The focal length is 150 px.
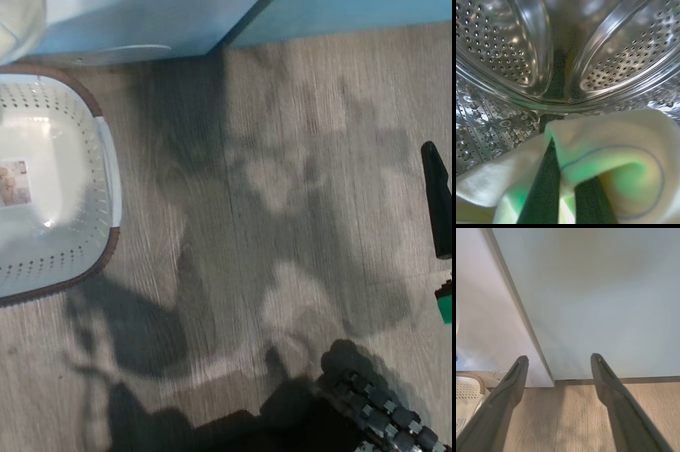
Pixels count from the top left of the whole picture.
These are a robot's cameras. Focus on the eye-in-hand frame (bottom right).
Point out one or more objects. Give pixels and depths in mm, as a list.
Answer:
- washer (464, 305): 231 mm
- pale cabinet (626, 290): 211 mm

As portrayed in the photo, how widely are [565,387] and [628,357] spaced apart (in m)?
0.24

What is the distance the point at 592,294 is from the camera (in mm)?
216

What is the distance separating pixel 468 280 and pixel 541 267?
0.345ft

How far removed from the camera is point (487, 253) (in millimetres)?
173

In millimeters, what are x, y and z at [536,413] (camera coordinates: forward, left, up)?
(453, 95, -225)

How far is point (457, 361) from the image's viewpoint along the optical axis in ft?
1.20

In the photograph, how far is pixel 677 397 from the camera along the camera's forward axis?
0.44 m

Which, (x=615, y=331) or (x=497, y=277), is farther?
(x=615, y=331)

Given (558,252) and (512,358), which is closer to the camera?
(558,252)

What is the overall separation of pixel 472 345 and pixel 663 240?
0.36 m

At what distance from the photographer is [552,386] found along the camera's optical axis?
18.51 inches

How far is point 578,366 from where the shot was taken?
366 millimetres

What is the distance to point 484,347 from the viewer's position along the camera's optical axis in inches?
12.44

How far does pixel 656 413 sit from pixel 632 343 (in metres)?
0.26

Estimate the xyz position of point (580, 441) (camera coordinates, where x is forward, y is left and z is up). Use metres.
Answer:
(0.396, -0.033, -0.269)

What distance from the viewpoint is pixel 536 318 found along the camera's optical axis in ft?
0.83

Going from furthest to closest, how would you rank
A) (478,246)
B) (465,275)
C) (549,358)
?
(549,358) > (465,275) > (478,246)
